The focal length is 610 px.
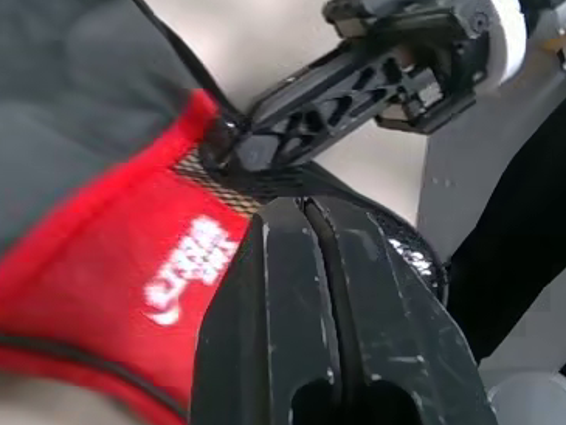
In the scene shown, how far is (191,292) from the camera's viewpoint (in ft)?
0.642

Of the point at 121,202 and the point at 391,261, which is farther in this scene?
the point at 121,202

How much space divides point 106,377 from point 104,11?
0.498 ft

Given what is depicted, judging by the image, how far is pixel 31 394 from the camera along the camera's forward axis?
0.175 meters

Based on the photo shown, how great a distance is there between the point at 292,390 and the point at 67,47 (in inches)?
8.18

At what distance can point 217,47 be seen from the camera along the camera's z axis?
1.086ft

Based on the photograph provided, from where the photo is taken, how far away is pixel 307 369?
6.2cm

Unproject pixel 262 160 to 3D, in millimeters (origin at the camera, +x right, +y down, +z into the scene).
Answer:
(-8, -20, 235)

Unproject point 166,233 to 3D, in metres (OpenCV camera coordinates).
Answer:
(-0.039, 0.007, 0.203)

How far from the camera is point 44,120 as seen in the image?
21.0 cm

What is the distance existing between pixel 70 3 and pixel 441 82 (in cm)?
15.3

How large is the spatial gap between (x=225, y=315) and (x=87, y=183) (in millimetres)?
144

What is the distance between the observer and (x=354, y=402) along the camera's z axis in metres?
0.063

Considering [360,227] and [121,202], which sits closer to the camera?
[360,227]

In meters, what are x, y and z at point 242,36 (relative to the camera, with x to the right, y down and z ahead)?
(-0.024, -0.103, 0.349)

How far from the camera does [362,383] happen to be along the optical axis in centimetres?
6.2

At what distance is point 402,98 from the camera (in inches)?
9.28

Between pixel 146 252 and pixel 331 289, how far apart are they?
0.441 feet

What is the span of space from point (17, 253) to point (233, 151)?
0.087 metres

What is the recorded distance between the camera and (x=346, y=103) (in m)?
0.230

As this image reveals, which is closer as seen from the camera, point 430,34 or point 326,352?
point 326,352
